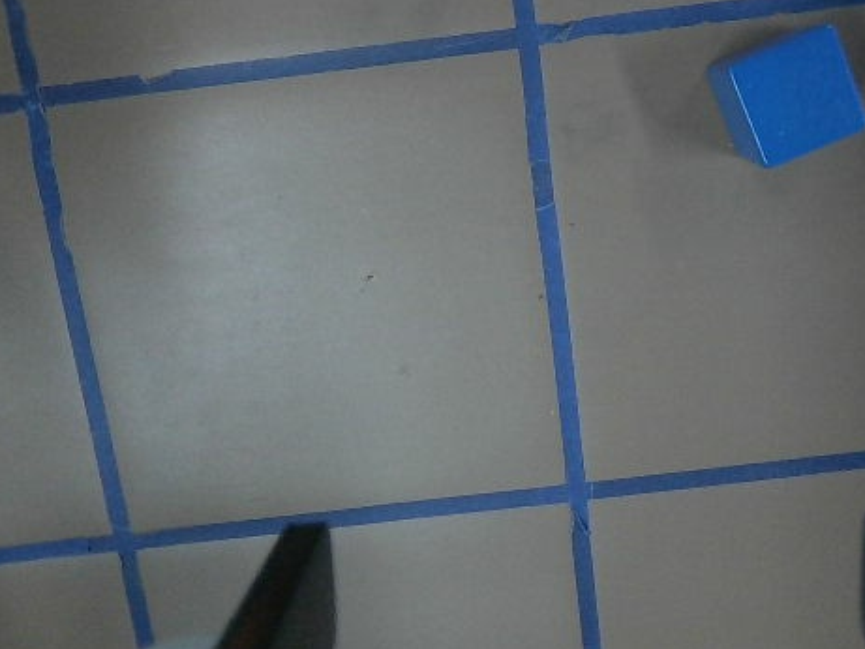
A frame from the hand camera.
**How far forward must the end effector still travel before its fingertips come level with the blue block @ (789, 96)? Use cm.**
23.2

**In its own camera frame, must the tool tip rise or drop to point straight at the blue block @ (789, 96)?**
up

**How far left or right should I steer the arm to line up with the blue block @ (789, 96)? Use cm.**
10.1 right

